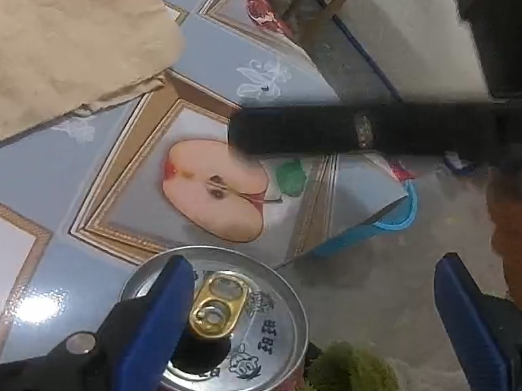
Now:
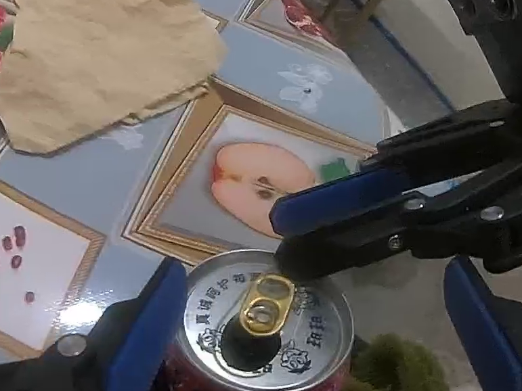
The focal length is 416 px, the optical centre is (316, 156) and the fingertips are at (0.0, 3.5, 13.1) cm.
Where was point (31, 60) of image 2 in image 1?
out of view
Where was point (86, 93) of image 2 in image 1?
[39, 81]
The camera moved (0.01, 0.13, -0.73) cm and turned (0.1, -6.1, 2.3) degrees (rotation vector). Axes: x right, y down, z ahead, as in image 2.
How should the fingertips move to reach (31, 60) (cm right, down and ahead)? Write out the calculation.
Match in image 1: out of view, so can't triangulate
Estimated depth ≈ 17.0 cm
Right of the camera ≈ -14.4 cm
Down from the camera ≈ -4.9 cm
Offset = (right, down, depth) - fingertips = (-14.4, -4.9, 17.0) - (0.0, 3.5, 13.1) = (-14.4, -8.4, 3.9) cm
Is that point where the fingertips would close? no
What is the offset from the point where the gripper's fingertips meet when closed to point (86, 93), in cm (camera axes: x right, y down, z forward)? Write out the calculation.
Match in image 1: (39, 81)
Lens distortion: too large to triangulate
Estimated depth ≈ 19.1 cm
Right of the camera ≈ -12.0 cm
Down from the camera ≈ -3.3 cm
Offset = (right, down, depth) - fingertips = (-12.0, -3.3, 19.1) - (0.0, 3.5, 13.1) = (-12.0, -6.8, 6.0) cm
Is that point where the fingertips would close? no
